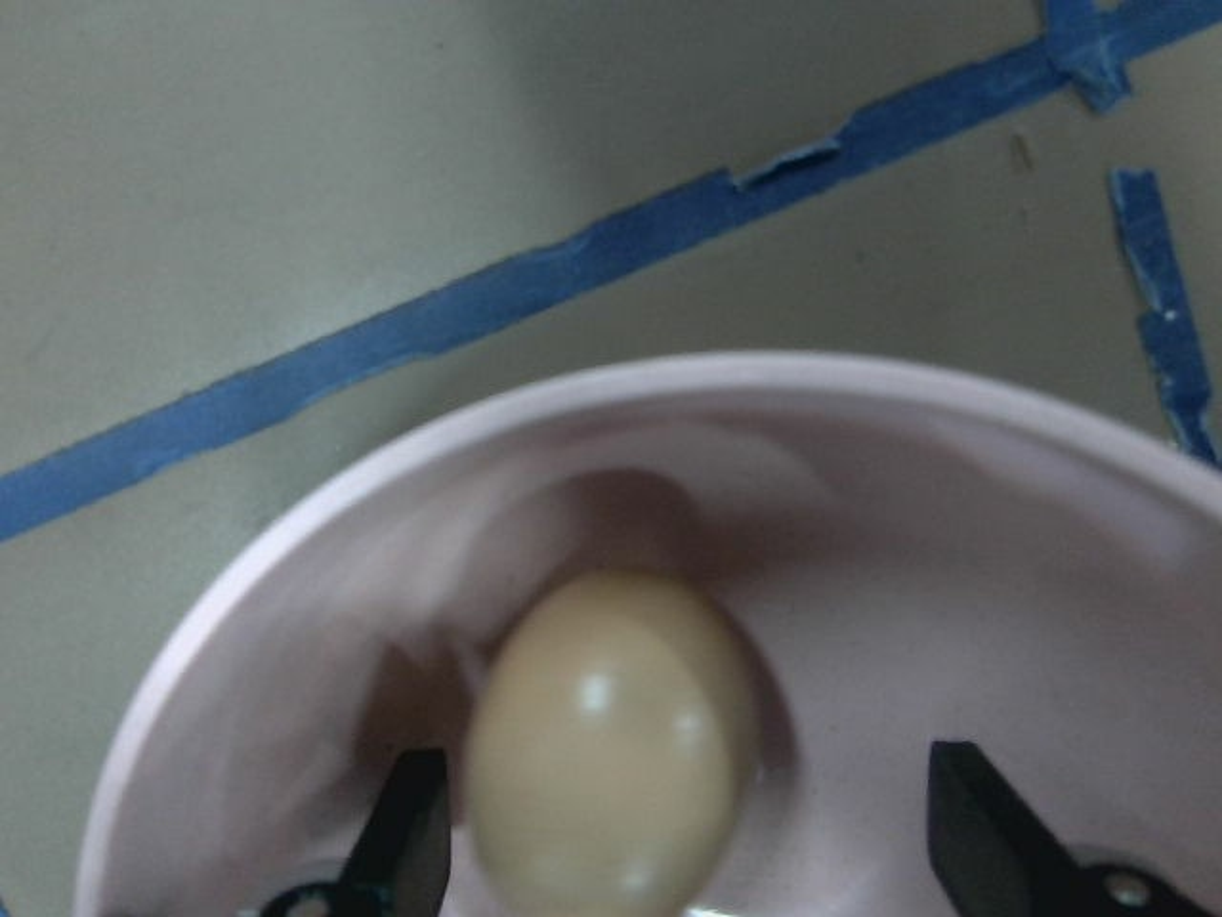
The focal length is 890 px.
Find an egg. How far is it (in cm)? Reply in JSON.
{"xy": [602, 747], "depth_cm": 14.4}
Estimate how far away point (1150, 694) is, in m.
0.168
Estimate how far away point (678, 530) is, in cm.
15.4
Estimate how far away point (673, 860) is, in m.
0.145
